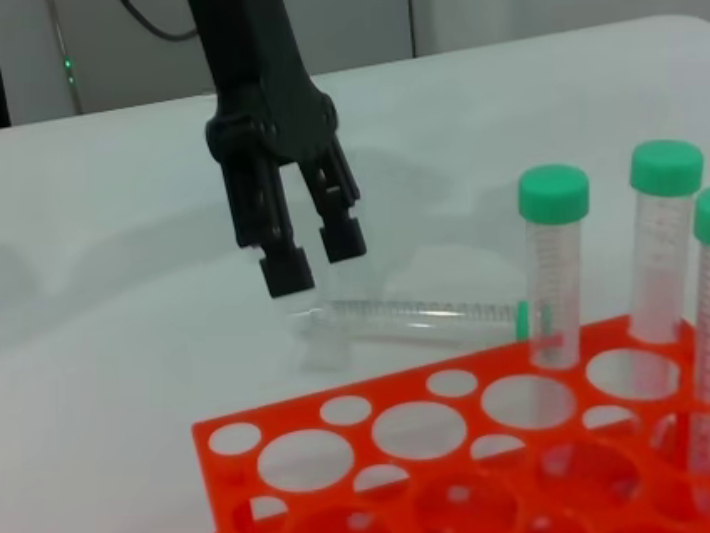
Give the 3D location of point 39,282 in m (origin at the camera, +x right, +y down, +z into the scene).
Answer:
(-0.169, 0.008, 0.539)

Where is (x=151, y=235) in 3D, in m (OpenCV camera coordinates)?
(-0.117, -0.018, 0.579)

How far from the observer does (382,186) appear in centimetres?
61.3

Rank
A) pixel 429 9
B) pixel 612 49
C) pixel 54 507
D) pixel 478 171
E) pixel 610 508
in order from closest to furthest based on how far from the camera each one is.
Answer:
pixel 610 508, pixel 54 507, pixel 478 171, pixel 612 49, pixel 429 9

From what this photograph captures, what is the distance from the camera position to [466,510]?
12.08 inches

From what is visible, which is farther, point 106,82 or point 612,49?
point 106,82

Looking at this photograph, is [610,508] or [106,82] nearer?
[610,508]

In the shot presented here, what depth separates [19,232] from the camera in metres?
0.592

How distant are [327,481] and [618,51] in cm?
52.1

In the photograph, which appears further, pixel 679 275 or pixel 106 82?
pixel 106 82

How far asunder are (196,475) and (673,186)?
8.30 inches

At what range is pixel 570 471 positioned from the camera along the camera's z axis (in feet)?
1.021

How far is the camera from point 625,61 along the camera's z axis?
774 mm

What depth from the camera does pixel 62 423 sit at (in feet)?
1.423

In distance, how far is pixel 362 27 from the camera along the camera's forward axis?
1774 mm

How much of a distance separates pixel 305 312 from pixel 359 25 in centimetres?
135.3

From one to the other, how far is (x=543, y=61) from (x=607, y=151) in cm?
17.7

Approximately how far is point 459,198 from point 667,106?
189 millimetres

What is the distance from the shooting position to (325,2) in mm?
1760

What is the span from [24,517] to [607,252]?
0.308 metres

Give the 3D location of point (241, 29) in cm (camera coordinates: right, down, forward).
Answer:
(-4.7, -9.8, 41.5)

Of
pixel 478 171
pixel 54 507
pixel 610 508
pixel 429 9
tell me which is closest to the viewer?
pixel 610 508

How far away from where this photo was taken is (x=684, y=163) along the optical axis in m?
0.305
